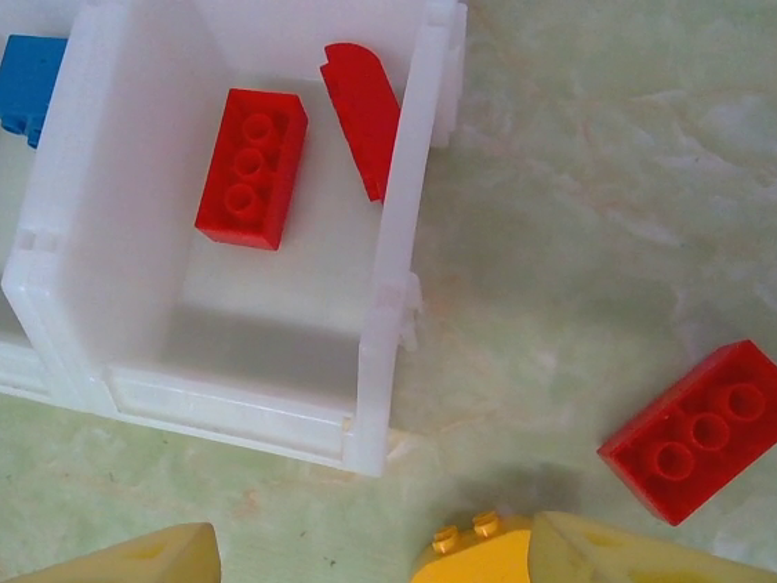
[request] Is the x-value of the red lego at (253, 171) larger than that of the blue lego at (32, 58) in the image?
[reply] yes
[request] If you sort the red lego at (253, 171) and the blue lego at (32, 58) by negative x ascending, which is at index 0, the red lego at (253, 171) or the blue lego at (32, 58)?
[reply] the red lego
